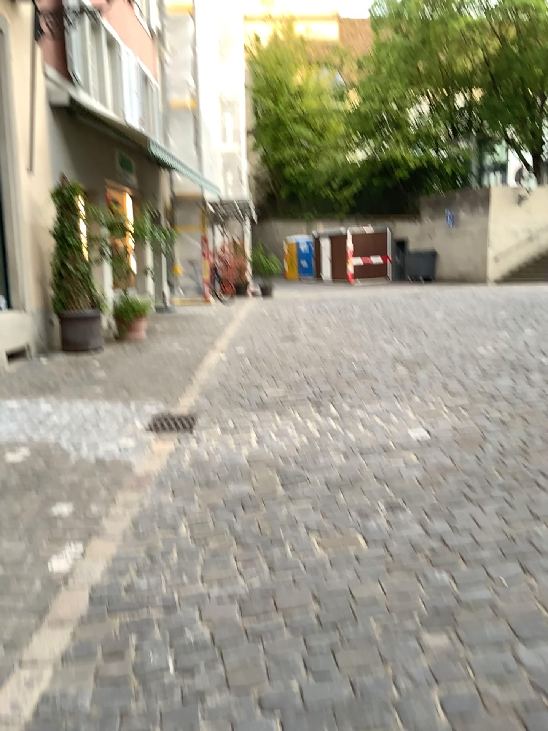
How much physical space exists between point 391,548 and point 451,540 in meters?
0.28

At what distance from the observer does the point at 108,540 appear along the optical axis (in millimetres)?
3055

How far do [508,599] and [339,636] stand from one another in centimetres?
68

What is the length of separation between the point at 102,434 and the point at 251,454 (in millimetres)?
1181

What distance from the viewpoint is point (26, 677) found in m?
2.12

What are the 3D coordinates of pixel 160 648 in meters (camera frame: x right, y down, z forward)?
(-0.42, 1.05, 2.24)

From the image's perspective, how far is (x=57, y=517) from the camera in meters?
3.27

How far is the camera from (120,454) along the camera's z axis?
4184 mm

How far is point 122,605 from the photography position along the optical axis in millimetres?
2508

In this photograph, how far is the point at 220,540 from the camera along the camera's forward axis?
2.99 m

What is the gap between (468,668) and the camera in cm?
202

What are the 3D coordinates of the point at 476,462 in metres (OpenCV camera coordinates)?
(1.22, 0.60, 3.68)

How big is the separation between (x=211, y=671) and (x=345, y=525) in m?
1.13

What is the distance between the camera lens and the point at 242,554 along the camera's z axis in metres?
2.84

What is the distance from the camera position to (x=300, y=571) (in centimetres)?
266

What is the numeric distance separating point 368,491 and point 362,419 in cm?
135

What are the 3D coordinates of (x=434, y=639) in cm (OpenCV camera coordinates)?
(57, 98, 217)
